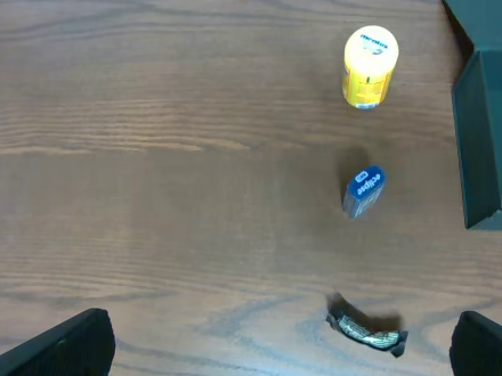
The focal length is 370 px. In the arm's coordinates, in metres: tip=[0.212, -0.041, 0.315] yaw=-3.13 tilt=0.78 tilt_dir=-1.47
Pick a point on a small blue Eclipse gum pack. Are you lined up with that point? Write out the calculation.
Small blue Eclipse gum pack: pixel (365, 186)
Where the gripper would land if lowered straight down: (302, 325)
Error right in the image ≈ 0.066 m
Error up in the image ≈ 0.129 m
Image right, in the arm's axes = (cos(yaw), sin(yaw)) = (cos(-3.13), sin(-3.13)) = (-1.000, -0.012)
Image up, in the arm's axes = (-sin(yaw), cos(yaw)) = (0.012, -1.000)
Move = error right × image right + error up × image up = 0.066 × (-1.000, -0.012) + 0.129 × (0.012, -1.000) = (-0.064, -0.130) m
Target = tip + move = (0.212, -0.041) + (-0.064, -0.130) = (0.148, -0.171) m
Length of the move = √((-0.064)² + (-0.130)²) = 0.145 m
Lined up (within 0.02 m)? 0.145 ≥ 0.02, so no
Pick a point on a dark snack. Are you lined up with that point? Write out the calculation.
Dark snack: pixel (375, 332)
Where the gripper would land if lowered straight down: (302, 325)
Error right in the image ≈ 0.074 m
Error up in the image ≈ -0.006 m
Image right, in the arm's axes = (cos(yaw), sin(yaw)) = (cos(-3.13), sin(-3.13)) = (-1.000, -0.012)
Image up, in the arm's axes = (-sin(yaw), cos(yaw)) = (0.012, -1.000)
Move = error right × image right + error up × image up = 0.074 × (-1.000, -0.012) + (-0.006) × (0.012, -1.000) = (-0.074, 0.005) m
Target = tip + move = (0.212, -0.041) + (-0.074, 0.005) = (0.138, -0.036) m
Length of the move = √((-0.074)² + 0.005²) = 0.074 m
Lined up (within 0.02 m)? 0.074 ≥ 0.02, so no
